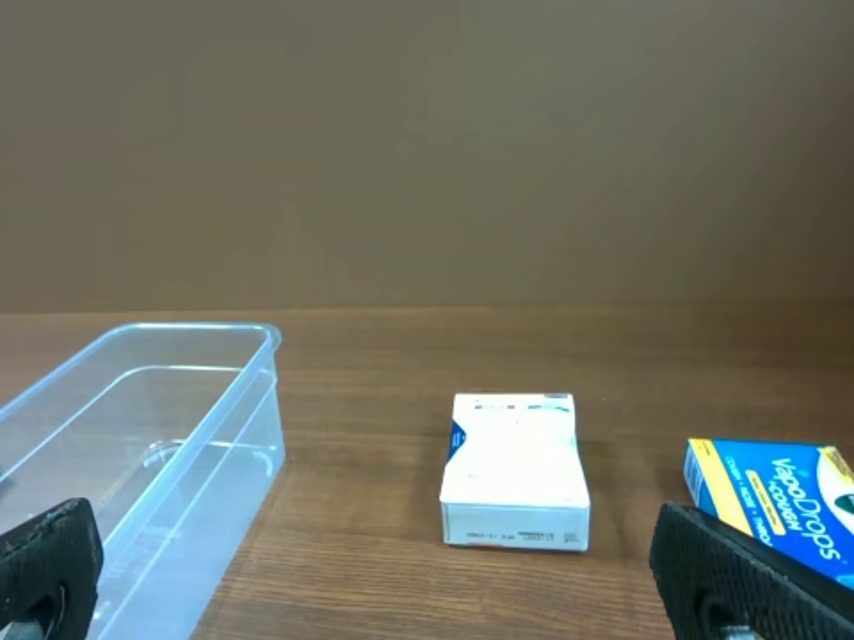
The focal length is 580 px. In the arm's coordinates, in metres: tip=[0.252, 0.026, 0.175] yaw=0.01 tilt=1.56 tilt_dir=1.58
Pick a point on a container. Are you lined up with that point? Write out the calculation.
Container: at (141, 432)
Going straight down, the gripper lands: below the image
Gap right in the image ≈ -0.201 m
Gap up in the image ≈ 0.276 m
Image right, in the arm's axes = (cos(yaw), sin(yaw)) = (cos(0.01), sin(0.01)) = (1.000, 0.010)
Image up, in the arm's axes = (-sin(yaw), cos(yaw)) = (-0.010, 1.000)
Move = gap right × image right + gap up × image up = -0.201 × (1.000, 0.010) + 0.276 × (-0.010, 1.000) = (-0.204, 0.274) m
Target = tip + move = (0.252, 0.026) + (-0.204, 0.274) = (0.048, 0.300) m
Length of the move = √((-0.204)² + 0.274²) = 0.342 m
Lined up (within 0.02 m)? 0.342 ≥ 0.02, so no
